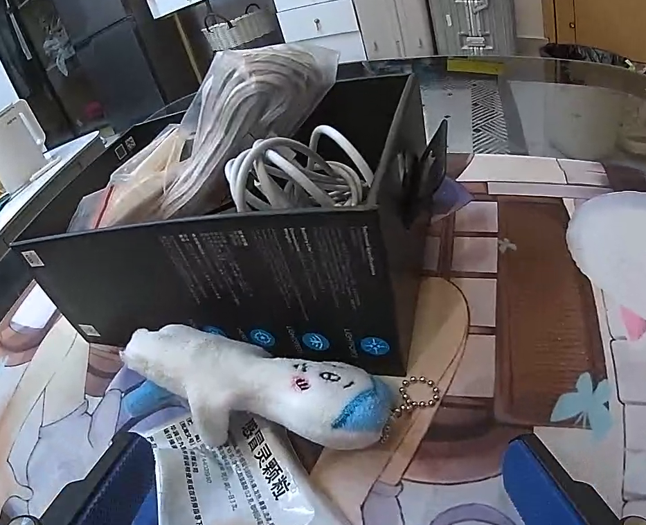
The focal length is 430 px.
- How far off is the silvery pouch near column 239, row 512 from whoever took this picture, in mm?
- Roughly 113 mm
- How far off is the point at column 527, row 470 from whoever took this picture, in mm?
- Roughly 86 mm
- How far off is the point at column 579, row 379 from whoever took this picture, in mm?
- Roughly 132 mm
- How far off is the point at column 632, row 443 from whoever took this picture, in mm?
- Roughly 107 mm
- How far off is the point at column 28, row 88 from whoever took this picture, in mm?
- Roughly 2304 mm
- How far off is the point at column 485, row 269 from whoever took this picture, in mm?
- Roughly 184 mm
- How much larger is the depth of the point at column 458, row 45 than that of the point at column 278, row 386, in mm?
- Roughly 1422 mm
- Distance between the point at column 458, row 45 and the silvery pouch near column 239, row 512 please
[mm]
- Roughly 1836 mm
